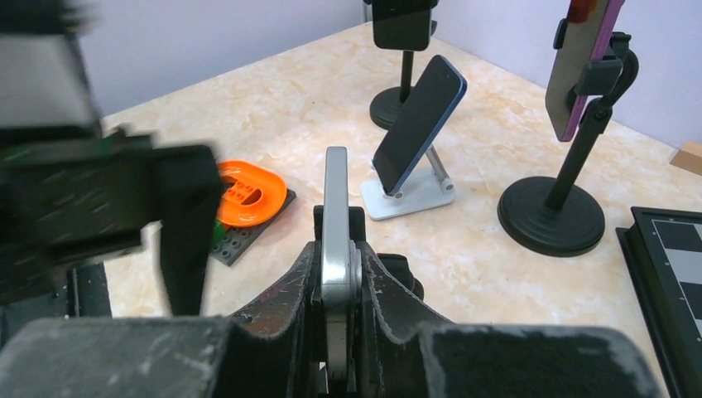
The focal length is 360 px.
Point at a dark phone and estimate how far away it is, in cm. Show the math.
Position in the image: (401, 16)
Edge pixels: (373, 25), (430, 25)
Span in the image = 430 - 373 = 57 px
True span: about 6.9 cm
Depth = focal length * true span / span in the image = 360 * 6.9 / 57 = 43.6 cm
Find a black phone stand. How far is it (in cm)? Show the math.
Position in the image: (386, 104)
Edge pixels: (375, 124), (413, 60)
Span in the image = sqrt((413 - 375)^2 + (124 - 60)^2) = 74 px
True span: about 11.0 cm
Depth = focal length * true span / span in the image = 360 * 11.0 / 74 = 53.5 cm
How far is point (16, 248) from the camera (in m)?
0.126
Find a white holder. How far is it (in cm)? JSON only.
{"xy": [425, 194], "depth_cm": 45.2}
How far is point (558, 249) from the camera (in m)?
0.378
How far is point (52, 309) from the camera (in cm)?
39.4
